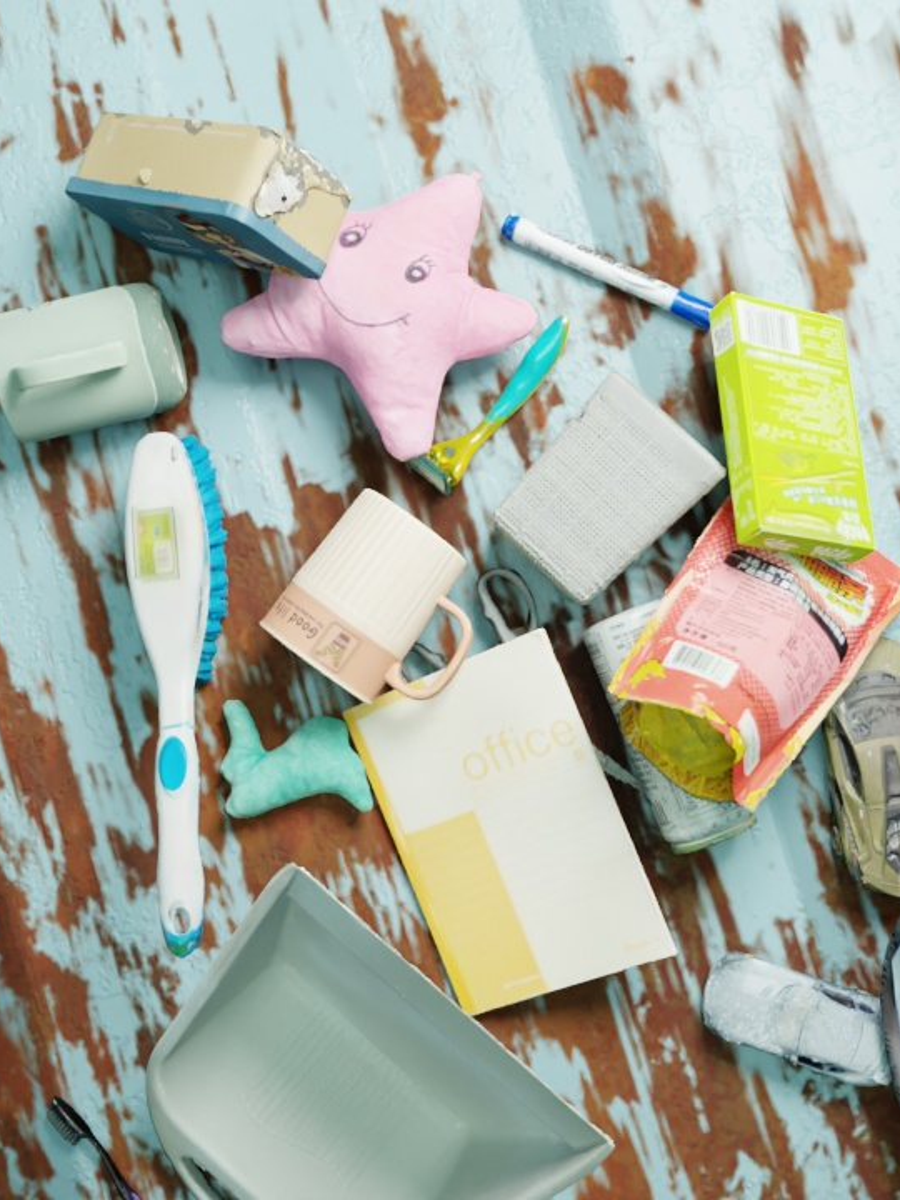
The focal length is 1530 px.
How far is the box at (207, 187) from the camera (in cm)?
91.6
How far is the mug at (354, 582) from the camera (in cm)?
92.5
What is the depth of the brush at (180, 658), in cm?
92.1
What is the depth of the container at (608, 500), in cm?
91.9
